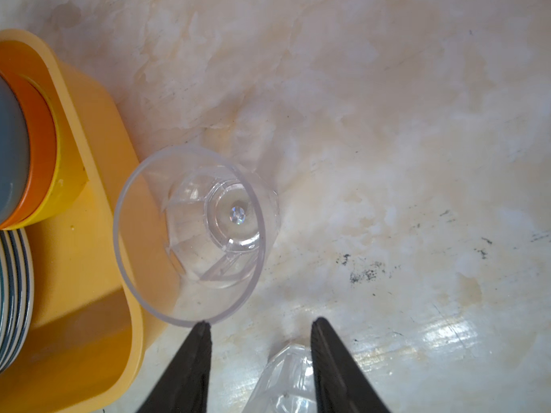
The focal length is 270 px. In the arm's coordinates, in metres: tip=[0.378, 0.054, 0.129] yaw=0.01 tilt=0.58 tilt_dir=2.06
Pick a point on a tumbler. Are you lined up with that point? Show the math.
Tumbler: at (219, 219)
Going straight down, the gripper lands at: (301, 256)
Error right in the image ≈ -0.066 m
Error up in the image ≈ 0.026 m
Image right, in the arm's axes = (cos(yaw), sin(yaw)) = (cos(0.01), sin(0.01)) = (1.000, 0.010)
Image up, in the arm's axes = (-sin(yaw), cos(yaw)) = (-0.010, 1.000)
Move = error right · image right + error up · image up = -0.066 · (1.000, 0.010) + 0.026 · (-0.010, 1.000) = (-0.066, 0.025) m
New position = tip + move = (0.378, 0.054) + (-0.066, 0.025) = (0.312, 0.079) m
Distance to move = √((-0.066)² + 0.025²) = 0.071 m
Lined up (within 0.02 m)? 0.071 ≥ 0.02, so no
